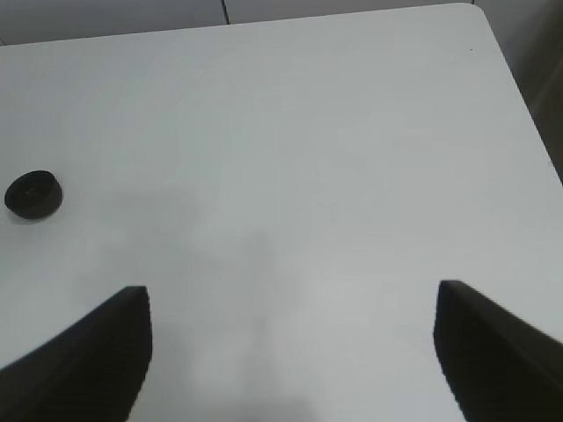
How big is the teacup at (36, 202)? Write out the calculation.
True span ≈ 5.0 cm
Edges: (22, 175), (44, 218)
Span in pixels = √((44 − 22)² + (218 − 175)²) = 48 px
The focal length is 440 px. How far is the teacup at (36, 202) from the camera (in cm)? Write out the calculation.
Depth = focal length × true span / span in pixels = 440 × 5.0 / 48 = 45.8 cm
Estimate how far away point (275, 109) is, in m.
0.49
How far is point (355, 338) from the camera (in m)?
0.34
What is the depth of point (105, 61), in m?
0.56
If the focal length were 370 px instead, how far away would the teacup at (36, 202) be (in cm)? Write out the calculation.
Depth = focal length × true span / span in pixels = 370 × 5.0 / 48 = 38.5 cm
